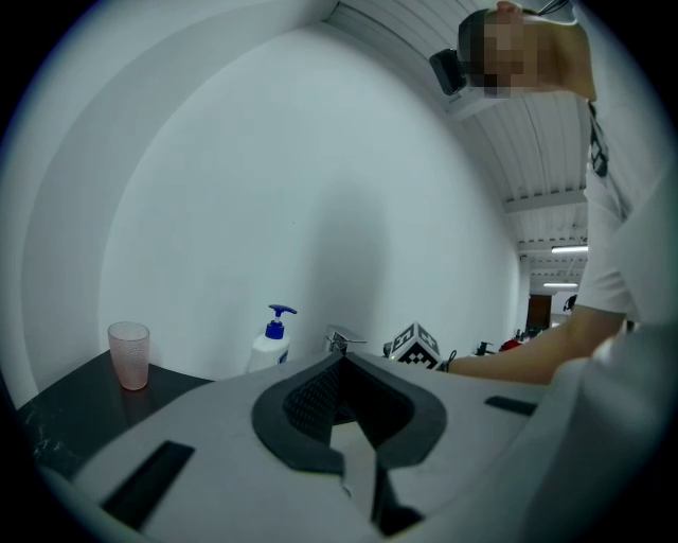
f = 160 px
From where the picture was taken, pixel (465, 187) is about 795 millimeters away.
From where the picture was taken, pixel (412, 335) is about 234 millimeters away.
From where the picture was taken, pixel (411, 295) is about 528 millimeters away.
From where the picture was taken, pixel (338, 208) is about 399 millimeters away.
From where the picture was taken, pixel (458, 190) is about 737 millimeters away.
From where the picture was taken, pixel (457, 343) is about 739 millimeters away.
